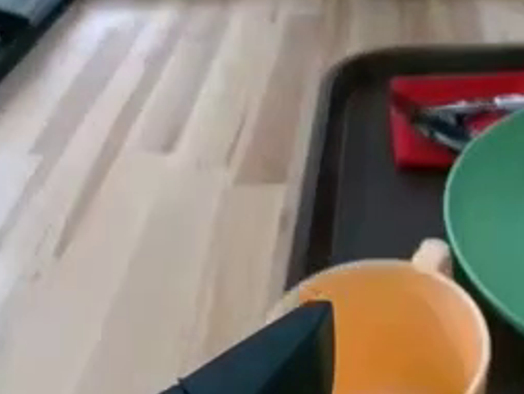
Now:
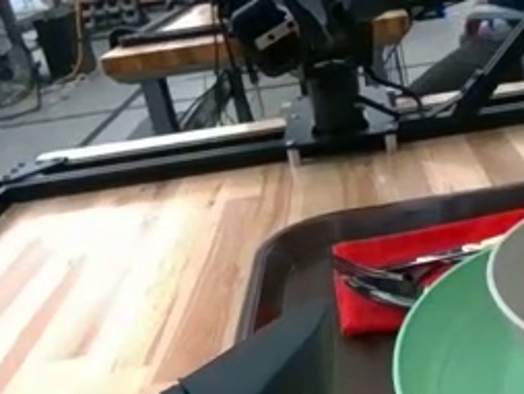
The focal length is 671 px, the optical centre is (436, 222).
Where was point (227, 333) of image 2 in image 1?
[298, 150]
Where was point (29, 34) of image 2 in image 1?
out of view
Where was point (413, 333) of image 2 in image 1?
[462, 175]
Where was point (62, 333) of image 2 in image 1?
[151, 128]
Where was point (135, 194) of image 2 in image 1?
out of view
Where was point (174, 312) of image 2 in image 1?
[248, 122]
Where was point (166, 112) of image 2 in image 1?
out of view
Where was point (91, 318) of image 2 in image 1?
[175, 118]
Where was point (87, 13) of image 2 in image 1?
out of view
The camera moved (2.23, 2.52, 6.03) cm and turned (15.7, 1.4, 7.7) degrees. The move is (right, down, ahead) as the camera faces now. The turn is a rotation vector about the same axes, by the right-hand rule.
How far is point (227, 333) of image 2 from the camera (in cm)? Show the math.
In image 1: (298, 150)
Lens distortion: small
Without the rotation = (298, 150) rotated by (-15.7, -1.4, -7.7) degrees = (283, 356)
Parallax in x = 283 - 227 = 56 px
Pixels from centre = 283 - 436 = -153 px
Depth = (focal length * move right - pixels from centre * move ahead) / parallax = (671 * 2.23 - (-153) * 6.03) / 56 = (1496.33 - (-922.59)) / 56 = 2418.92 / 56 = 43.2 cm
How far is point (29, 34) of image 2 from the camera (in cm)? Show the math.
In image 1: out of view, so can't triangulate
Depth ≈ 470.9 cm
